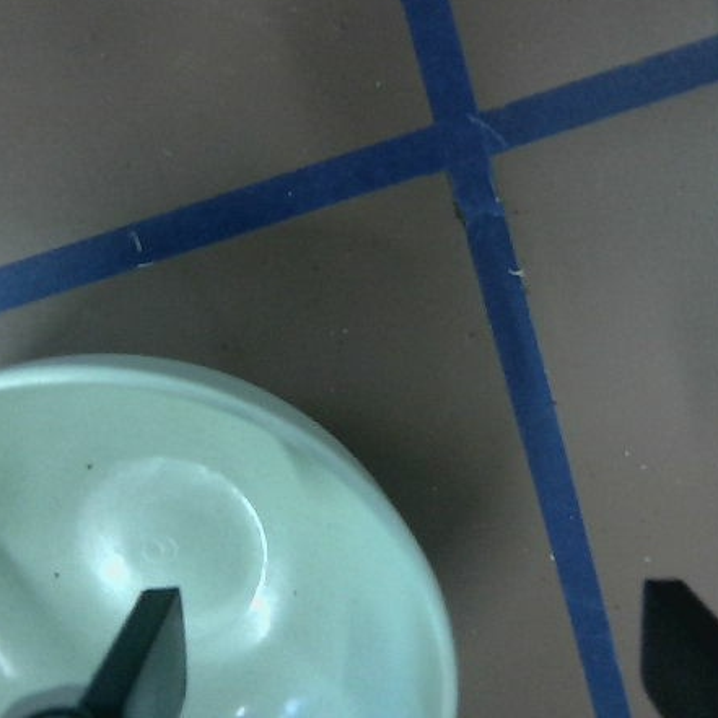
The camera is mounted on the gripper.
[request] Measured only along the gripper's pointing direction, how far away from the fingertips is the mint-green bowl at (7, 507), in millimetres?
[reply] Approx. 26 mm.
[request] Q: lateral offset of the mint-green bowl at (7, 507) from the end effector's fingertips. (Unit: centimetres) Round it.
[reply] Left 10 cm.
